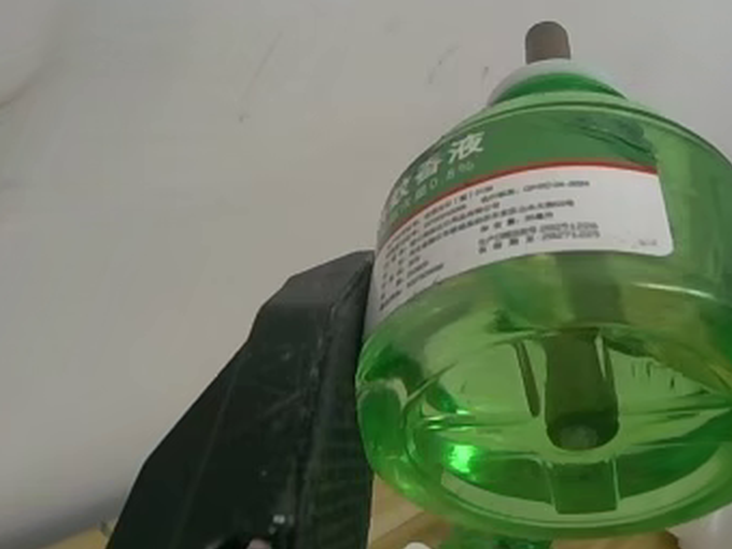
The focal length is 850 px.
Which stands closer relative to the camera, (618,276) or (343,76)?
(618,276)

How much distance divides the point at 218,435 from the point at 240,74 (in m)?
0.17

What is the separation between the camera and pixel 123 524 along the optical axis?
6.6 centimetres

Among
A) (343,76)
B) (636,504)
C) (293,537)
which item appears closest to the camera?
(293,537)

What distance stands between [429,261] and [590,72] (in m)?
0.04

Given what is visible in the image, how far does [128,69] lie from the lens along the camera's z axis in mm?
198

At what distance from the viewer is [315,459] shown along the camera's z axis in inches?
2.58

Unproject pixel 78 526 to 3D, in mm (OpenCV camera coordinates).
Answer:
(-101, 89, 330)

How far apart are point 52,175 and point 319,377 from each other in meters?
0.15

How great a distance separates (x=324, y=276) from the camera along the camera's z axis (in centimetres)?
8.6

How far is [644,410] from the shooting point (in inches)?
3.01

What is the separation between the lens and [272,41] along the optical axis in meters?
0.22

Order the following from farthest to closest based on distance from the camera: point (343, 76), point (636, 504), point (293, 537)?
point (343, 76) → point (636, 504) → point (293, 537)

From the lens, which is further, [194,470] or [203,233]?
[203,233]

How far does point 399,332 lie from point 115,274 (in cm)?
18.6

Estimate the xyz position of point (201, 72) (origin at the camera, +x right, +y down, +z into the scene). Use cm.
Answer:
(-4.0, -5.0, 21.4)

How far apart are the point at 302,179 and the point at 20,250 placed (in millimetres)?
86

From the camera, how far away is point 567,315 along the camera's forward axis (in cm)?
6.9

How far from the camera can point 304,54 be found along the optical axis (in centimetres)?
23.4

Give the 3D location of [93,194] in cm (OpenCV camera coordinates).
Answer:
(-6.6, -2.0, 21.9)

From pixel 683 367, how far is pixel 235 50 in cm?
17.0

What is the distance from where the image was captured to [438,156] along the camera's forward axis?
0.09 metres
